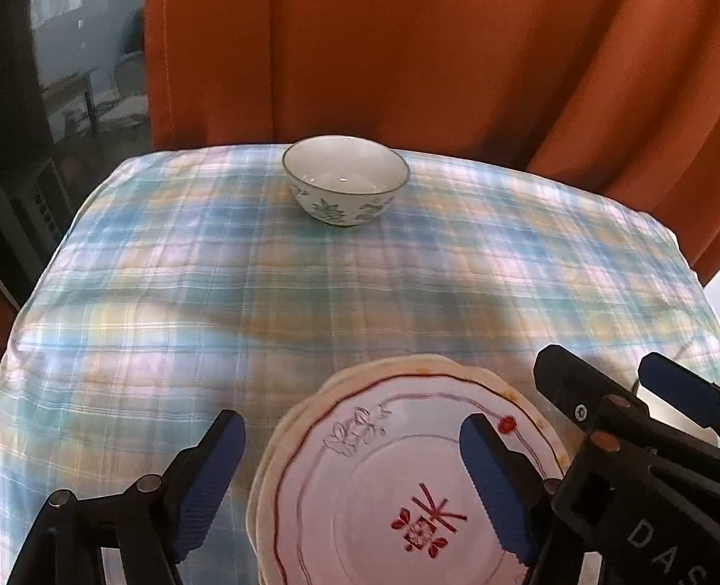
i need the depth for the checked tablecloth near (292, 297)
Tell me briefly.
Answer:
Close to 284 millimeters.
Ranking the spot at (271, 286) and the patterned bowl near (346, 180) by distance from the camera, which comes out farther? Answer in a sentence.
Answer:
The patterned bowl near (346, 180) is deeper.
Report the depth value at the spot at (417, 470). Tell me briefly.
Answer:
Depth: 181 millimeters.
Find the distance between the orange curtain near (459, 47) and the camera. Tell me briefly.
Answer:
358 millimeters from the camera.
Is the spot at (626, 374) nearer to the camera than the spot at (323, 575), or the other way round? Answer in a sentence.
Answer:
It looks like the spot at (323, 575) is nearer.
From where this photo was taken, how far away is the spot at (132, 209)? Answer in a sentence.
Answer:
Its depth is about 332 millimeters.
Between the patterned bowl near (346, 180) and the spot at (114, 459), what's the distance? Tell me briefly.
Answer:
Roughly 341 millimeters in a straight line.
